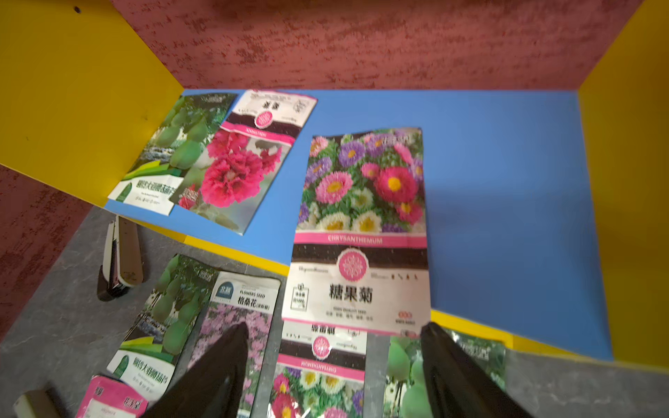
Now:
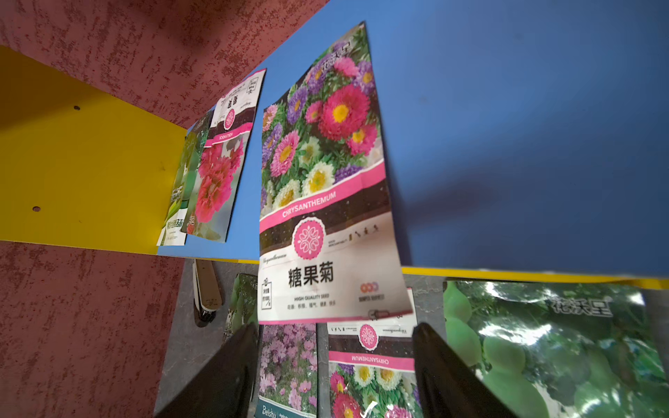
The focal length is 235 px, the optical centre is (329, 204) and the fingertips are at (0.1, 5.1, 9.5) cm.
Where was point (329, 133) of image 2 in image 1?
[382, 194]
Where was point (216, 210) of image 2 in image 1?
[237, 200]
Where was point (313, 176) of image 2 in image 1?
[364, 219]
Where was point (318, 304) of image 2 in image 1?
[354, 316]
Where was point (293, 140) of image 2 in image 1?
[344, 181]
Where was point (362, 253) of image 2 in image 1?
[401, 290]
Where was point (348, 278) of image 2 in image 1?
[386, 304]
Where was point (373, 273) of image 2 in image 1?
[408, 306]
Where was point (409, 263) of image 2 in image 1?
[433, 306]
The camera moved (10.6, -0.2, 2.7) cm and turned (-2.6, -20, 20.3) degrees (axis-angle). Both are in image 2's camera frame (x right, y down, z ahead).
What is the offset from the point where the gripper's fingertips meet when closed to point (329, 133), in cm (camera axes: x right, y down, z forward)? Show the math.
Match in image 1: (382, 194)
Lens distortion: small
Without the rotation = (382, 194) rotated by (2.6, 20, -20.3) degrees = (468, 144)
Disparity in x = 468 − 329 = 139 px
Pixels from centre = 468 − 329 = 139 px
Depth = (focal length × move right − pixels from centre × move ahead) ÷ disparity = (235 × 10.6 − 139 × 2.7) ÷ 139 = (2491 − 375.3) ÷ 139 = 2115.7 ÷ 139 = 15.2 cm
Right of the camera ≈ 0.0 cm
Down from the camera ≈ -4.3 cm
From the fingertips = (right, down, depth) − fingertips = (0.0, -4.3, 15.2) − (0.1, 5.1, 9.5) = (-0.1, -9.4, 5.7) cm
If I closed now, would that point be between the fingertips? no
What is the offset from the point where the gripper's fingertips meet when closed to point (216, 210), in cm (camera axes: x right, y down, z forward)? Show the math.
Match in image 1: (237, 200)
Lens distortion: small
Without the rotation = (237, 200) rotated by (2.6, 20, -20.3) degrees = (324, 206)
Disparity in x = 324 − 216 = 108 px
Pixels from centre = 324 − 329 = -5 px
Depth = (focal length × move right − pixels from centre × move ahead) ÷ disparity = (235 × 10.6 − (-5) × 2.7) ÷ 108 = (2491 − (-13.5)) ÷ 108 = 2504.5 ÷ 108 = 23.2 cm
Right of the camera = (x − centre x) × depth ÷ focal length = (216 − 329) × 23.2 ÷ 235 = -11.2 cm
Down from the camera = (y − centre y) × depth ÷ focal length = (210 − 204) × 23.2 ÷ 235 = 0.6 cm
From the fingertips = (right, down, depth) − fingertips = (-11.2, 0.6, 23.2) − (0.1, 5.1, 9.5) = (-11.3, -4.5, 13.7) cm
If I closed now, would that point be between the fingertips? no
